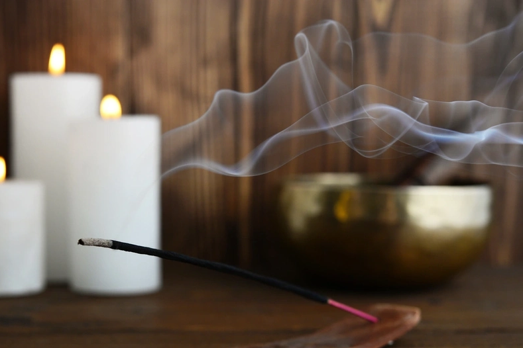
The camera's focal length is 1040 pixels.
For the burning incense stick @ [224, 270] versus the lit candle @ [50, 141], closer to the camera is the burning incense stick.
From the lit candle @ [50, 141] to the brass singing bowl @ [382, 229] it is 10 inches.
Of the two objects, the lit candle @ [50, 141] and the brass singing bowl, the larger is the lit candle.
